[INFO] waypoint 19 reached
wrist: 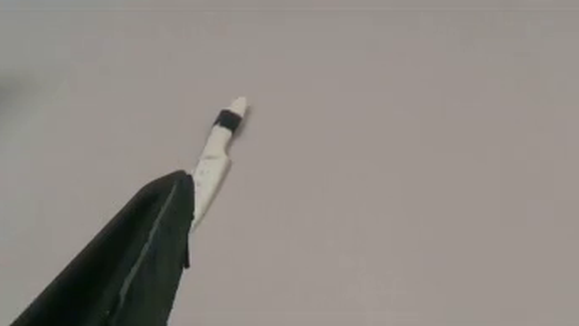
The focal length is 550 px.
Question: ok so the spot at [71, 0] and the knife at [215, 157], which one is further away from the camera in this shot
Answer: The spot at [71, 0] is further away.

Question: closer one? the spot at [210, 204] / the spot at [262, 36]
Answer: Going with the spot at [210, 204].

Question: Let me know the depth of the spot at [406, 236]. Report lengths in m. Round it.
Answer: Its depth is about 0.41 m.

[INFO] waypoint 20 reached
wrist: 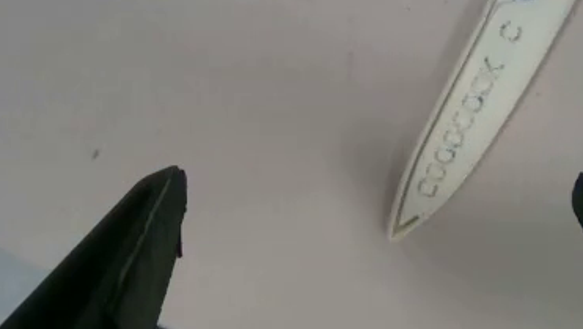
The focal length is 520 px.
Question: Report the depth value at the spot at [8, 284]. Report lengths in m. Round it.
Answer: The spot at [8, 284] sits about 0.23 m away.

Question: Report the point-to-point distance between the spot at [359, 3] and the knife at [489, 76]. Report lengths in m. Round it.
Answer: 0.06 m or so.

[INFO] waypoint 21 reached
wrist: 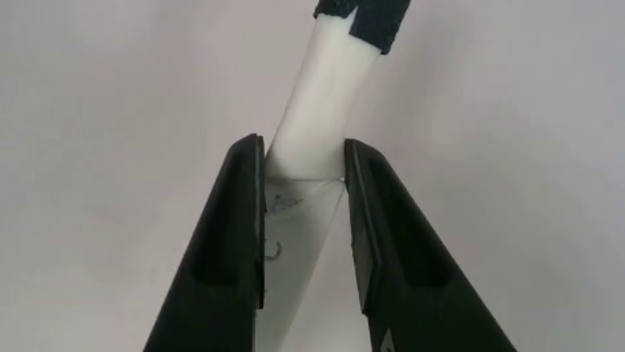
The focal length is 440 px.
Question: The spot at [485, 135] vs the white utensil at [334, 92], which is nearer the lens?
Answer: The white utensil at [334, 92], I think.

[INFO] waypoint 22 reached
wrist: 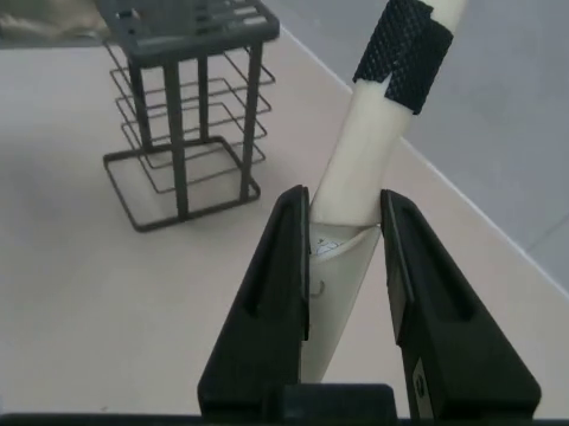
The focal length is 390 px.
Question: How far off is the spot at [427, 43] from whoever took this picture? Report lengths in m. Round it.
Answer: The camera is 0.10 m from the spot at [427, 43].

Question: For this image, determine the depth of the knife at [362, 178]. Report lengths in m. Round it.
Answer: It's roughly 0.10 m from the lens.

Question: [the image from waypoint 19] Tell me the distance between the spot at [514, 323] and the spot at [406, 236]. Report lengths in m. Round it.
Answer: The distance is about 0.10 m.

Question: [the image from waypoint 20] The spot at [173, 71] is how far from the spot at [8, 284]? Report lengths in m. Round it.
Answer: It comes to 0.12 m.

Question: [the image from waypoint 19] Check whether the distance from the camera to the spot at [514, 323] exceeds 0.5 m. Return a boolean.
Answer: False

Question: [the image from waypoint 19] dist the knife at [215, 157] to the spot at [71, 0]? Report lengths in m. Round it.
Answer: Somewhere around 0.46 m.

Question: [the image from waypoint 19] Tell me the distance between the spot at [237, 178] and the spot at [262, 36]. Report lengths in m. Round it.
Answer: Approximately 0.28 m.

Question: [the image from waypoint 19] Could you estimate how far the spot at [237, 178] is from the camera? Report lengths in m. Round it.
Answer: Somewhere near 0.48 m.

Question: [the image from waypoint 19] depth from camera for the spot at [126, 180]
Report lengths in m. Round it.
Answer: Maybe 0.49 m.

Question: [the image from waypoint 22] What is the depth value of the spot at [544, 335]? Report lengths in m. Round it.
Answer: About 0.45 m.

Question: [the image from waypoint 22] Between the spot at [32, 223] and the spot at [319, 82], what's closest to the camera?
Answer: Should be the spot at [32, 223].

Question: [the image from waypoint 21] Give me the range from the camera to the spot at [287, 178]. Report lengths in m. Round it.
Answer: Looks like 0.11 m.

